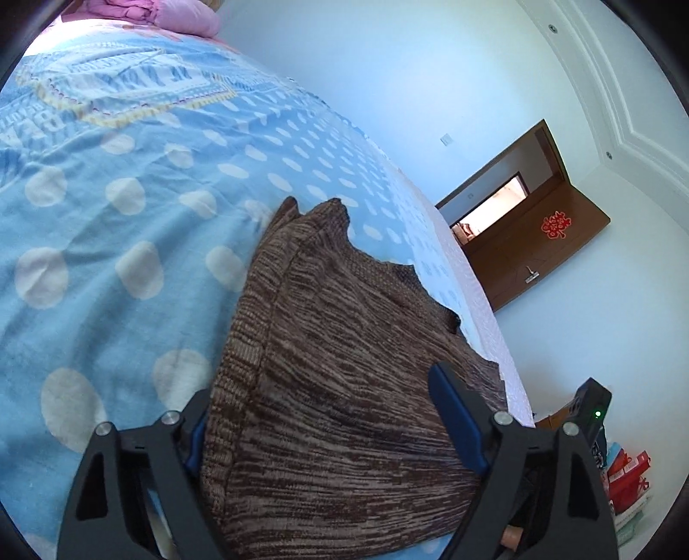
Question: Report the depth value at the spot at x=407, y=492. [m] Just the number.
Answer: 0.12

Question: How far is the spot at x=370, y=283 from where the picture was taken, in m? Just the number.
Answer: 0.23

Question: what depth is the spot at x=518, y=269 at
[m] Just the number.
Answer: 2.10

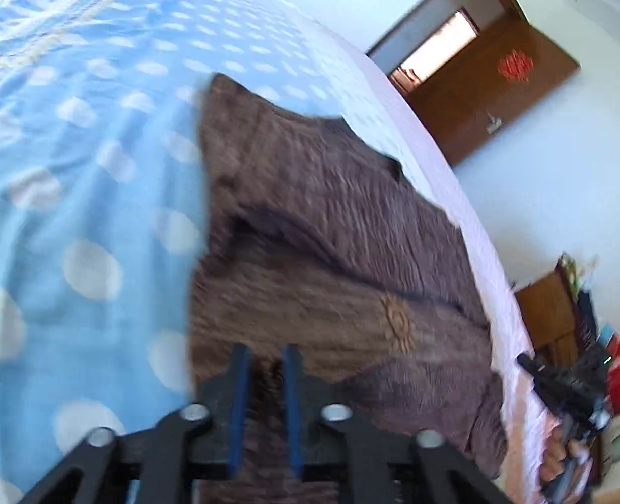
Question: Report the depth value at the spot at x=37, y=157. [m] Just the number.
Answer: 0.11

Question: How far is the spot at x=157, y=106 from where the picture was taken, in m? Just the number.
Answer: 0.20

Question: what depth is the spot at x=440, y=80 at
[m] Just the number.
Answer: 2.44

